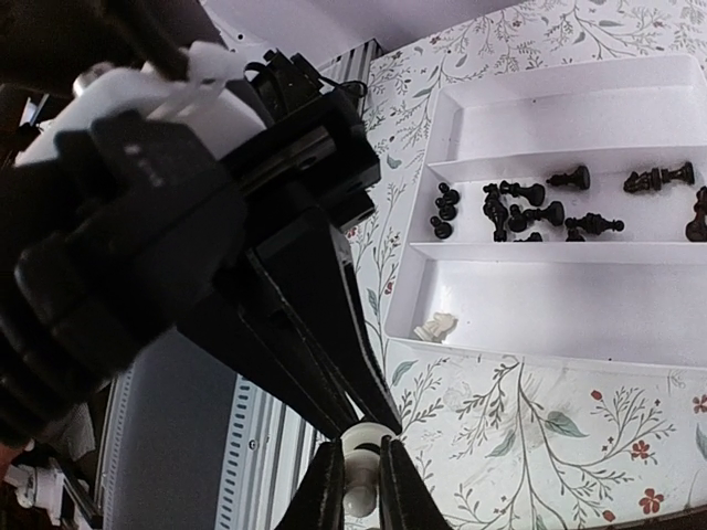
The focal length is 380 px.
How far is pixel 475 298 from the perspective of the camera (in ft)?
0.938

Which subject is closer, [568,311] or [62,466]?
[568,311]

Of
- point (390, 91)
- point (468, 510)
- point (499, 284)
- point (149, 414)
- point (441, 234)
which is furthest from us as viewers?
point (149, 414)

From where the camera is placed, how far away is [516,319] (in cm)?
25.9

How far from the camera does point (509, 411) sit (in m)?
0.235

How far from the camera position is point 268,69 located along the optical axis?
1.229 ft

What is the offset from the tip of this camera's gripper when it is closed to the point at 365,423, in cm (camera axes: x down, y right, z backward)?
(-0.3, 0.2, -1.5)

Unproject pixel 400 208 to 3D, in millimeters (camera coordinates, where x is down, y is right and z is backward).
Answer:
(-55, 45, -375)

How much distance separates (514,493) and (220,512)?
0.319 m

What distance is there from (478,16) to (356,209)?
0.506 metres

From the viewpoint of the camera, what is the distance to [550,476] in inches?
7.82

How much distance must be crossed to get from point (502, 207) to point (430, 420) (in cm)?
17.9

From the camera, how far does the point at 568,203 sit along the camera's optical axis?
0.874 feet

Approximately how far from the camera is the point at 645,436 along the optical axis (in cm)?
17.2

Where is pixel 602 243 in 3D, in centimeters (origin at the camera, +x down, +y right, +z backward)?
(-1.3, 16.4, -21.3)

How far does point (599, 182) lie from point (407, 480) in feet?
0.933

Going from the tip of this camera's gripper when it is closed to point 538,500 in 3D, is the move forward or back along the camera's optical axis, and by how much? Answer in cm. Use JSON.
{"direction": "forward", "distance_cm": 10.2}

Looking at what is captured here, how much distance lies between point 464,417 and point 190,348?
15.78 inches

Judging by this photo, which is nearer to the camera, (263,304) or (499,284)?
(263,304)

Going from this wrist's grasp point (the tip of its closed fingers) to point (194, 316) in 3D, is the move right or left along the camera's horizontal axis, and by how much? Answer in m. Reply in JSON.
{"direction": "left", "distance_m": 0.046}

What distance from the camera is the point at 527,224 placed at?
0.921ft

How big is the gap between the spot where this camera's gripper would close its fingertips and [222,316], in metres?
0.054

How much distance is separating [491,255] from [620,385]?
13.9 centimetres

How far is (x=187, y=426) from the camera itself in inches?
17.12

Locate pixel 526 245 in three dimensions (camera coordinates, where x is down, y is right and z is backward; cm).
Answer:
(-1.2, 12.2, -24.9)

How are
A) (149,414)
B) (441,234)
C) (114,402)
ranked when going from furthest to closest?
(114,402) → (149,414) → (441,234)
